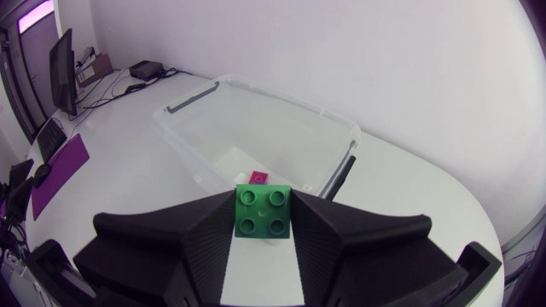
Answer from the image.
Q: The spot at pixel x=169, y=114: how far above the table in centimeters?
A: 16.3
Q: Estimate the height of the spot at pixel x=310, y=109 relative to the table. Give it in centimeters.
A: 16.6
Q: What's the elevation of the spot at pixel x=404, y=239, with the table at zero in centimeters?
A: 29.1
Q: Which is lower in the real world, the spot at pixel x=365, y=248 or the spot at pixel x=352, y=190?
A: spot at pixel x=352, y=190
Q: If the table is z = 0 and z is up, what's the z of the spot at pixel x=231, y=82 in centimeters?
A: 16.8
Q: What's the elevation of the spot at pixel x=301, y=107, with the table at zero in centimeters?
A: 16.3
